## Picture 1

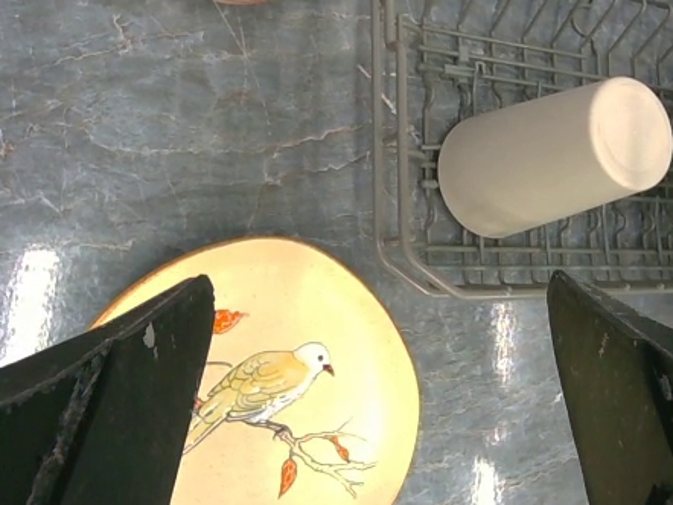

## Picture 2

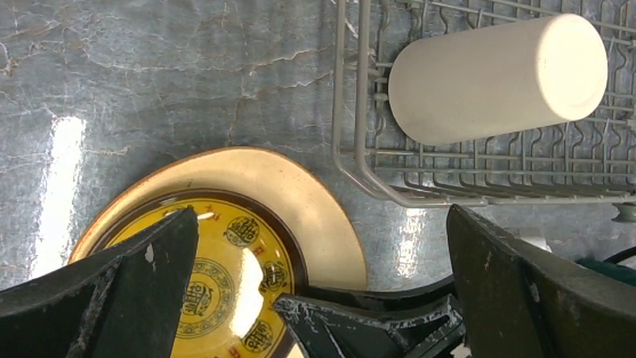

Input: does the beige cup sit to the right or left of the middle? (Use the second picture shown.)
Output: right
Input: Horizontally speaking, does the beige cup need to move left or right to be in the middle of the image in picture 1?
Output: left
